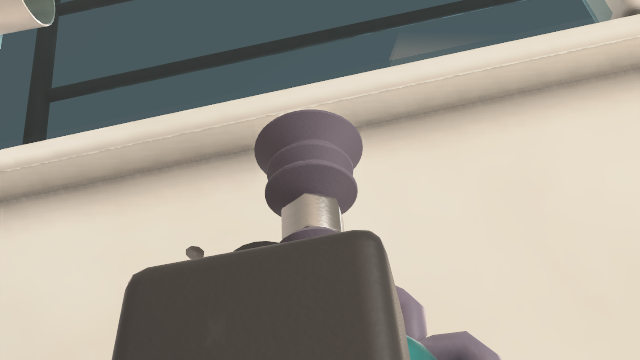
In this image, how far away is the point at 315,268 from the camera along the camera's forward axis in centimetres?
6.4

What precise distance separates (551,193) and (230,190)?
0.28m

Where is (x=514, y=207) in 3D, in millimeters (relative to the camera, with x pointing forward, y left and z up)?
(486, -161, -23)

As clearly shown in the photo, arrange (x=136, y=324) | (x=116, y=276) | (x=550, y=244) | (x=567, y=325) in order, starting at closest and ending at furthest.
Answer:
(x=136, y=324), (x=567, y=325), (x=550, y=244), (x=116, y=276)

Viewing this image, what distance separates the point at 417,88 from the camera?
517 mm

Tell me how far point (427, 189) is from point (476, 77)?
4.30 inches

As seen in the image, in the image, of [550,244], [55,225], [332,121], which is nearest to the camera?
[332,121]

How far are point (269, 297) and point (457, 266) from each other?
422mm

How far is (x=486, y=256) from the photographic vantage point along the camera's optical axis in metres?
0.47

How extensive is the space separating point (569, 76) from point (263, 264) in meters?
0.54

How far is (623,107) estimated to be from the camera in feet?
1.72

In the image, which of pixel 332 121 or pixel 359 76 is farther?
pixel 359 76

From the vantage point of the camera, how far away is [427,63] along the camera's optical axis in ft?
1.68

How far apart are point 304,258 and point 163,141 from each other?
476mm

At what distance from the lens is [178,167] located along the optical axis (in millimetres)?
550

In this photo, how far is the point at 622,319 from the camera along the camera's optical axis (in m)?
0.43

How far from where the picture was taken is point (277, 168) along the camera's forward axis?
0.13 metres

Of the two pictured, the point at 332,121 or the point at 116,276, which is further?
the point at 116,276

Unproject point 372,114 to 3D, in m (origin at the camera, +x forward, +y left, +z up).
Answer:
(0.537, -0.048, 0.060)

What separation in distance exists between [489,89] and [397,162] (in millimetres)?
109

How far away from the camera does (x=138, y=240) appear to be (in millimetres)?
514

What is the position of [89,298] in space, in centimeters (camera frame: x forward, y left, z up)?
(49.1, 19.3, -9.9)

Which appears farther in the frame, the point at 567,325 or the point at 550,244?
the point at 550,244
